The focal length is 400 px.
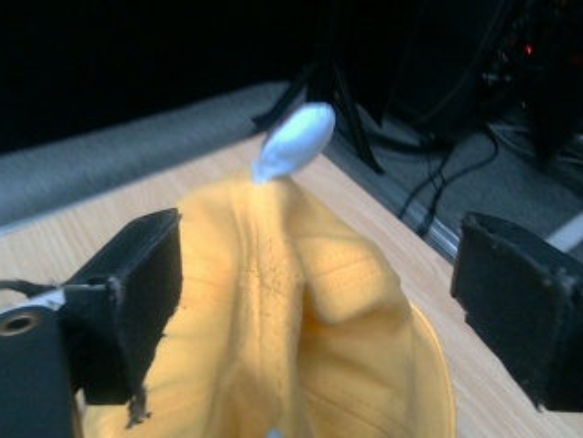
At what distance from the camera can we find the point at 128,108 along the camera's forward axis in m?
1.41

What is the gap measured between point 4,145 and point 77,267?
43.45 inches

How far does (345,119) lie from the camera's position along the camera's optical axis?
5.183 feet

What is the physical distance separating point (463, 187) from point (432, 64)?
482mm

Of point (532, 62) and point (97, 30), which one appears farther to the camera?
point (532, 62)

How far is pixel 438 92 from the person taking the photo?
1.40 m

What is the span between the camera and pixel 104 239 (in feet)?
1.52

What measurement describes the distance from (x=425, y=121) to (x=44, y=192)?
135.4cm

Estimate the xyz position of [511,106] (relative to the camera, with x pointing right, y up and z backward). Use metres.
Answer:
(1.032, 0.528, -1.889)

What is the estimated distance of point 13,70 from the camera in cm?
110.2

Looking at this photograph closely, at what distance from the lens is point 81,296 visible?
66 millimetres

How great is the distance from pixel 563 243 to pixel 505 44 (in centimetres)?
85.5

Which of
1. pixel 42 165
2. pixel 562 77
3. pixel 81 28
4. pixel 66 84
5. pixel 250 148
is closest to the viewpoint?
pixel 250 148

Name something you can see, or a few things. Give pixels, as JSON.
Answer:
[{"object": "crown", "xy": [285, 302]}]

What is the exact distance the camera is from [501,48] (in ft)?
5.37

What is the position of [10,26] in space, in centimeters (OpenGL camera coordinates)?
(-75.3, 51.4, -102.5)

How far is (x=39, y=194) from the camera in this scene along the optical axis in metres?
1.24

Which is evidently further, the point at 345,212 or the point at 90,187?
the point at 90,187
